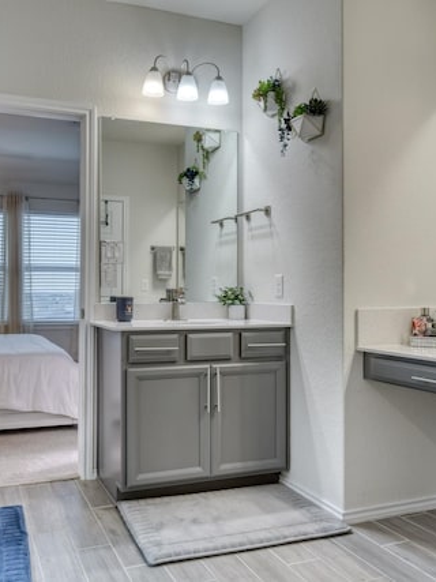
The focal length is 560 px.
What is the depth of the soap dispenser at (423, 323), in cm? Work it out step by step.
Opposite edges: (423, 307), (423, 337)
True size ≈ 14.2 cm
Size in pixels = 337 - 307 = 30 px
Distance from the camera = focal length × true size / size in pixels = 560 × 14.2 / 30 = 265.1 cm
